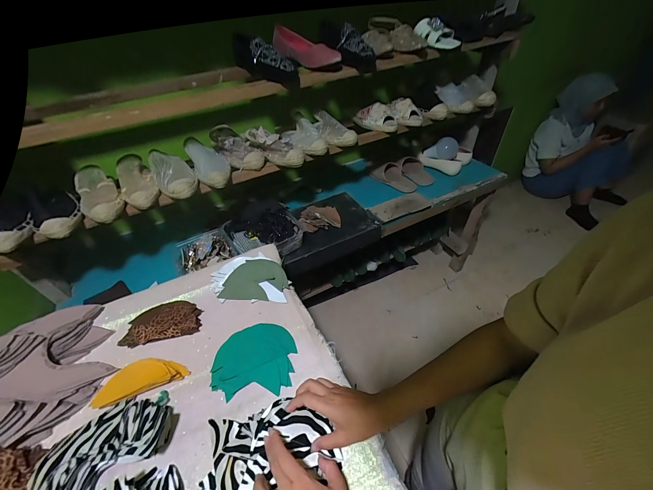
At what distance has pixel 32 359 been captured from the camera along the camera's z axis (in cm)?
46.6

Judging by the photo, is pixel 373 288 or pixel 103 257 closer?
pixel 103 257

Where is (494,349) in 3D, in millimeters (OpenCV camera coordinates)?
(216, 134, 359)

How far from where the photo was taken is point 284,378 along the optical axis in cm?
47.6

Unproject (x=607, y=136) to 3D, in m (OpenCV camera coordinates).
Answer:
(1.609, -0.622, 1.596)

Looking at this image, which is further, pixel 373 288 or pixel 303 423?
pixel 373 288

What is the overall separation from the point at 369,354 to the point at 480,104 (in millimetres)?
1036

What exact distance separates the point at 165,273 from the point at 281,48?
0.70 m

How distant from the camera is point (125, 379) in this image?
46.5 centimetres

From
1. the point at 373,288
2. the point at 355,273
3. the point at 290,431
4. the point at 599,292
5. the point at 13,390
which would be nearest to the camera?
the point at 599,292

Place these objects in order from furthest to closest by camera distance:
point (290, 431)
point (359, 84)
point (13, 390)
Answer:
point (359, 84) → point (13, 390) → point (290, 431)

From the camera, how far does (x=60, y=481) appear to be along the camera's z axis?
360mm

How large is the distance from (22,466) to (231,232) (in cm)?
55.3

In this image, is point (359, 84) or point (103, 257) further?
point (103, 257)

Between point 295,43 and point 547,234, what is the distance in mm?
1713

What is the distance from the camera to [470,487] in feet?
1.02

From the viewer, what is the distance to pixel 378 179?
108.2 centimetres

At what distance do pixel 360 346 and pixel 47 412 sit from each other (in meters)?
1.00

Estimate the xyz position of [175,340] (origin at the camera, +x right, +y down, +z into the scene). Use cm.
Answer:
(-28.7, 18.1, 52.7)

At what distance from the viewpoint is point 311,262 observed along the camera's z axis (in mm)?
848

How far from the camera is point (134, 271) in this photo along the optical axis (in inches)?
32.49

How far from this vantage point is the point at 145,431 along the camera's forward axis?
380 mm

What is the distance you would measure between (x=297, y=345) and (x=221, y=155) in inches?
21.15
